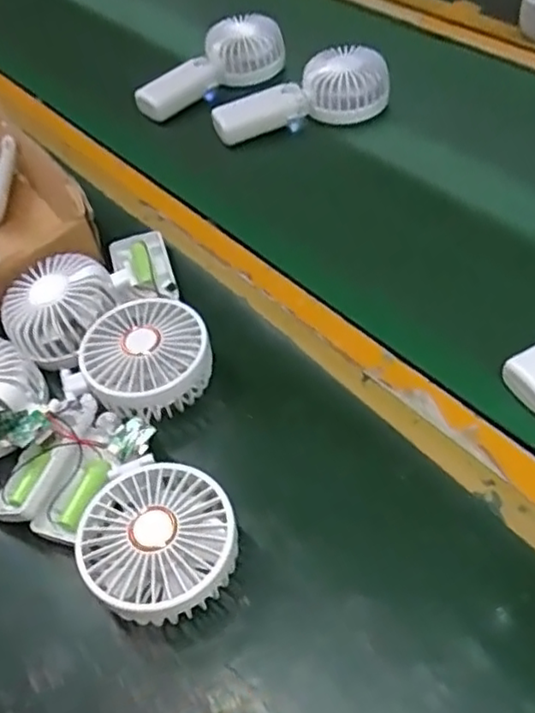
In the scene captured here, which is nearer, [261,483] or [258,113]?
[261,483]

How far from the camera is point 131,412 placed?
1.419 ft

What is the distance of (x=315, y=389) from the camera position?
46.4 cm

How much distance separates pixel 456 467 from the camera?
407 mm

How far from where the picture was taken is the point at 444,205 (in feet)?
1.92

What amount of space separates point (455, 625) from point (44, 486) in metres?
0.26

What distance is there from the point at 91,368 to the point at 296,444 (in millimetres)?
148

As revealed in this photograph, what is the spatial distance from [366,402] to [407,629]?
6.10 inches

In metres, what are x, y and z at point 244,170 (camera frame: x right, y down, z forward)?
(-0.025, -0.196, 0.718)

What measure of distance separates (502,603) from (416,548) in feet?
0.18

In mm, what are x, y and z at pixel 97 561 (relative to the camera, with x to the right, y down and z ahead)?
(-91, 110, 348)

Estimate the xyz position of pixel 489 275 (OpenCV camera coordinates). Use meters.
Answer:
(0.196, -0.071, 0.591)

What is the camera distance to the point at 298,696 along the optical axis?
33.7 cm

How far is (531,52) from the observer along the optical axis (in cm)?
76.3

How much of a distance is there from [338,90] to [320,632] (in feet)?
1.76

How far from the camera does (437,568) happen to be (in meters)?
0.37

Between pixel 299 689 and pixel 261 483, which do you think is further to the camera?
pixel 261 483

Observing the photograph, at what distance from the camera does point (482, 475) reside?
1.317 ft

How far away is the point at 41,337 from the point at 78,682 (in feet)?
0.78

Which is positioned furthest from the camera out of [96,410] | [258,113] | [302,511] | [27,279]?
[258,113]

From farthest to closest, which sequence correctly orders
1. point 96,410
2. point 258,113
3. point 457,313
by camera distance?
point 258,113 > point 457,313 > point 96,410

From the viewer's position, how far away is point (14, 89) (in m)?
0.82

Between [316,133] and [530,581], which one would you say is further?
[316,133]
